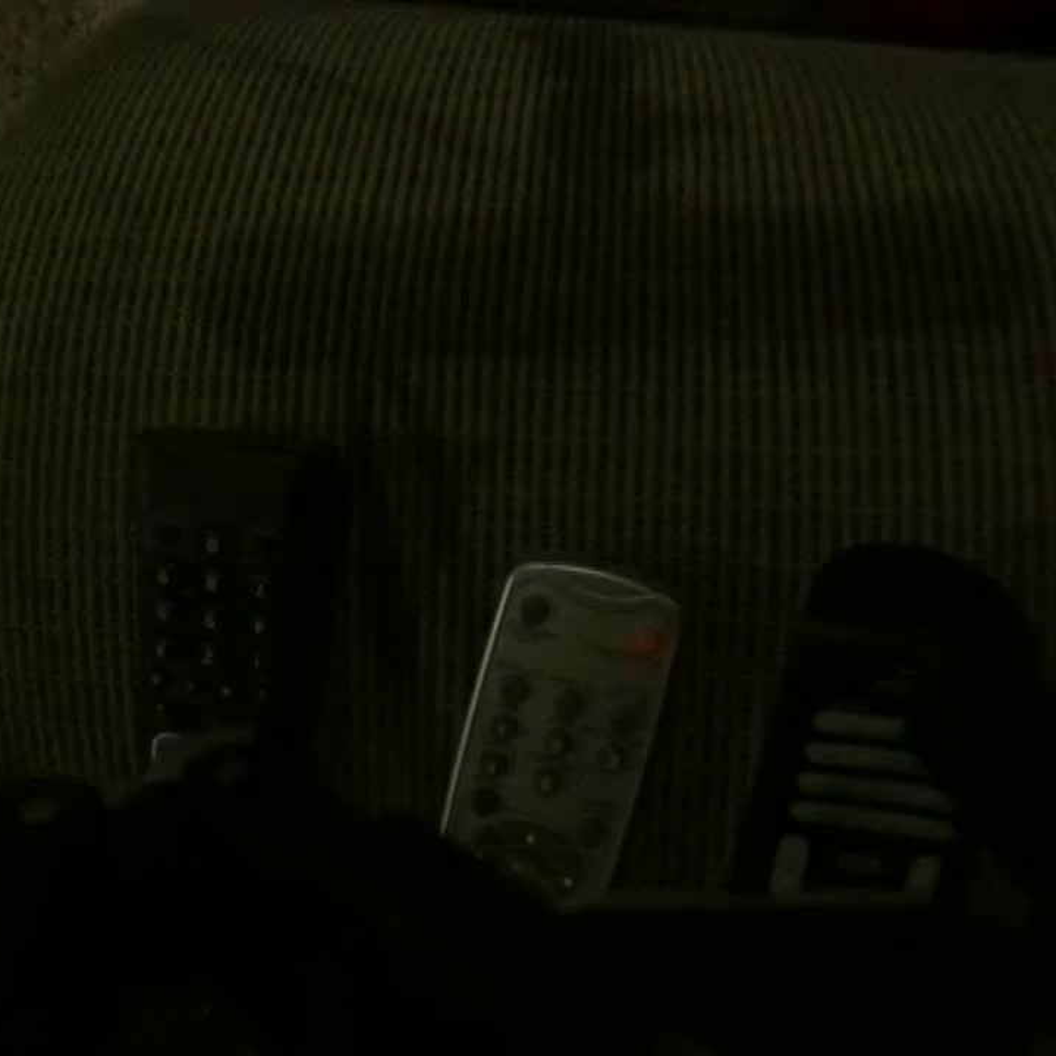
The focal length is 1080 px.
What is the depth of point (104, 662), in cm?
31.2
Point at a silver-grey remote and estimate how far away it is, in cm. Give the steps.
Position in the image: (571, 717)
Edges: (470, 702), (649, 753)
Span in pixels = √((649 - 470)² + (753 - 702)²) = 186 px
Actual span ≈ 4.6 cm
Distance = focal length × actual span / span in pixels = 1080 × 4.6 / 186 = 26.7 cm
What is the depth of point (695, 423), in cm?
27.6
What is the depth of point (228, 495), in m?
0.270
